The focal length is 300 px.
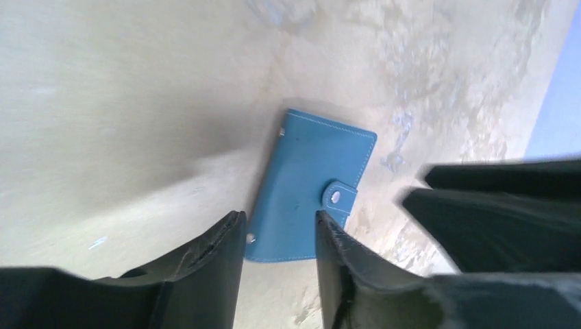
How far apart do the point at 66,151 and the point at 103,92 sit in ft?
0.10

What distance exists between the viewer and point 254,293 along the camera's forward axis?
22.9cm

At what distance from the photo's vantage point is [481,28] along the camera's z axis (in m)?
0.28

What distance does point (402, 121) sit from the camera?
0.860 feet

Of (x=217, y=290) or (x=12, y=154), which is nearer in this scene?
(x=217, y=290)

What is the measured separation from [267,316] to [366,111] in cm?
18.8

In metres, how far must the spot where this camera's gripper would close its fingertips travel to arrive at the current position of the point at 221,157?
0.05

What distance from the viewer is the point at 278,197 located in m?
0.19

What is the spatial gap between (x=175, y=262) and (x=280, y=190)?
0.11 m

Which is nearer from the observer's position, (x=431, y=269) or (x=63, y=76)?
(x=63, y=76)

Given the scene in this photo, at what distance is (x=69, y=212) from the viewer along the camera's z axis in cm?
13.8

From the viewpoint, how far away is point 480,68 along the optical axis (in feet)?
1.01

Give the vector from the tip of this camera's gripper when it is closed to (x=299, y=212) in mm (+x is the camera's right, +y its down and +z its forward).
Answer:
(11, 6, 54)

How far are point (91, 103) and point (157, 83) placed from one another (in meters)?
0.03

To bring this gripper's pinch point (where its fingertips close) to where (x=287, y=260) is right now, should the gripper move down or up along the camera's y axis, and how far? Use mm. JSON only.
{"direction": "down", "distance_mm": 41}

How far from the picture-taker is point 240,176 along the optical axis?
0.19 m

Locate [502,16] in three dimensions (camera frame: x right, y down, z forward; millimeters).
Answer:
(214, -155, 299)

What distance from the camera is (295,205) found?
0.20m

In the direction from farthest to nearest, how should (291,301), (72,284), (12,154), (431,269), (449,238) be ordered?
(431,269), (291,301), (449,238), (12,154), (72,284)

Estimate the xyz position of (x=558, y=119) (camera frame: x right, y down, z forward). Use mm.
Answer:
(415, -75, 459)

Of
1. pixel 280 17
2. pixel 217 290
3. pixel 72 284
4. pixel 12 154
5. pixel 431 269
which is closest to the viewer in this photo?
pixel 72 284

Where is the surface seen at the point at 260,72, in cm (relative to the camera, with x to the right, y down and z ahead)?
(-2.0, -5.4, 17.0)

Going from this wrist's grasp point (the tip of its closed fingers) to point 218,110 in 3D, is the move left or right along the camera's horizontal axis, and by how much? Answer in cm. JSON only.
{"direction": "left", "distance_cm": 3.5}

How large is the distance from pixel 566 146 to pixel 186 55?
57.3 centimetres

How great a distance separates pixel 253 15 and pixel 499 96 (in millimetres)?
339

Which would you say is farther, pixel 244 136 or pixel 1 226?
pixel 244 136

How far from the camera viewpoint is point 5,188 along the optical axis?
122mm
